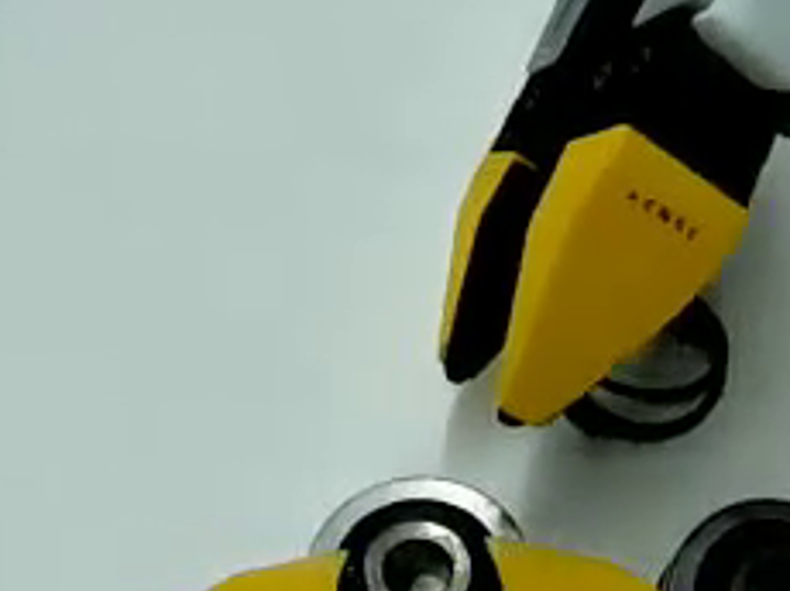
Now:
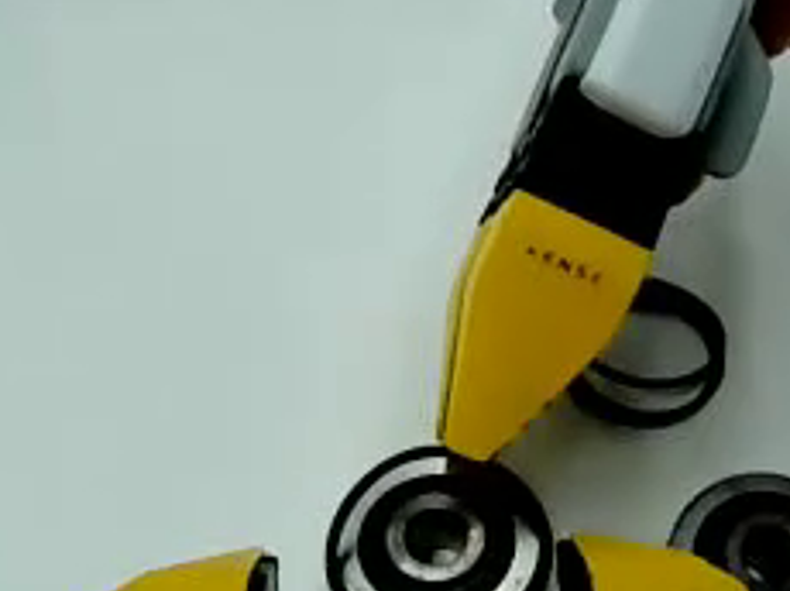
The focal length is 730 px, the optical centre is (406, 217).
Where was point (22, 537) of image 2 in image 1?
out of view
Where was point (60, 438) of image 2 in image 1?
[13, 442]
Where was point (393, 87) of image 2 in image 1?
[372, 59]
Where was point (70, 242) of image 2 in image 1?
[27, 224]
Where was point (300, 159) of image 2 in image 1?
[272, 137]
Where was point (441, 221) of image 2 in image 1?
[422, 207]
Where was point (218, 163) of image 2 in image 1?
[184, 139]
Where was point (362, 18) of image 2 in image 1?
out of view
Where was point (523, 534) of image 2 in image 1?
hidden
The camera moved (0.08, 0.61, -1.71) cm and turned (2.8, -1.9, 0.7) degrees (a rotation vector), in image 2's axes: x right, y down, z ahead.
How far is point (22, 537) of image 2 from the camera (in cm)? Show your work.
In image 1: out of view, so can't triangulate
Depth by eye ≈ 15.8 cm
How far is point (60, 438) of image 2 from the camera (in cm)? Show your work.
In image 1: (13, 442)
Lens distortion: too large to triangulate
Depth by eye ≈ 18.2 cm
